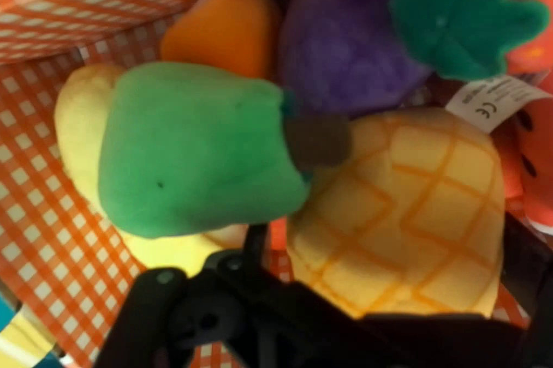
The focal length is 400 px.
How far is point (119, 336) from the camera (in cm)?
8.7
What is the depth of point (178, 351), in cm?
8.7
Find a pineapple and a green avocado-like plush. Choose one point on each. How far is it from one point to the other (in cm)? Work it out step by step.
Pineapple: pixel (394, 244), depth ≈ 12.0 cm
Green avocado-like plush: pixel (200, 175), depth ≈ 11.4 cm
Difference across the image ≈ 6.0 cm
Depth difference = 12.0 − 11.4 = 0.6 cm
Distance = √(difference across the image² + depth difference²) = √(6.0² + 0.6²) = 6.0 cm
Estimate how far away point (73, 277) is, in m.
0.179
